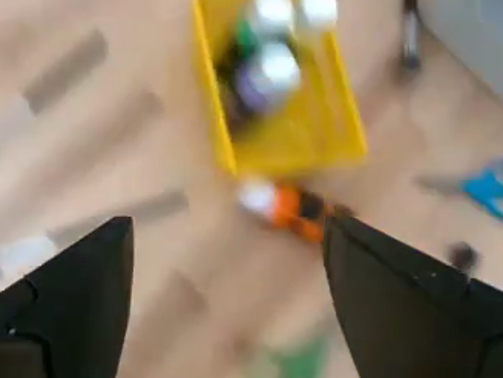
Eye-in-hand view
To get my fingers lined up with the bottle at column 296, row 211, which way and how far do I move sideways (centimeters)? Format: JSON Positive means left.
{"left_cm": -6.7}
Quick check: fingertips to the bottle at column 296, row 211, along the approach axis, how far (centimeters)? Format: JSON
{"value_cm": 23.9}
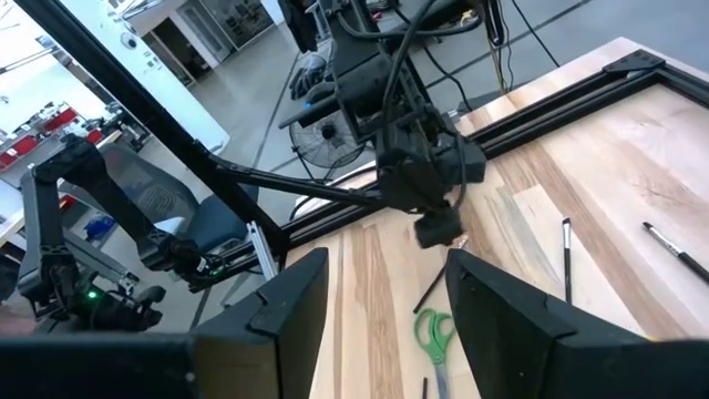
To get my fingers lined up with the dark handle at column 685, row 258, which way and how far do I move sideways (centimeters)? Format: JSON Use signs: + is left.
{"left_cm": -33.4}
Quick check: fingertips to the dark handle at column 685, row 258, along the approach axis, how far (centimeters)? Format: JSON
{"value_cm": 23.2}
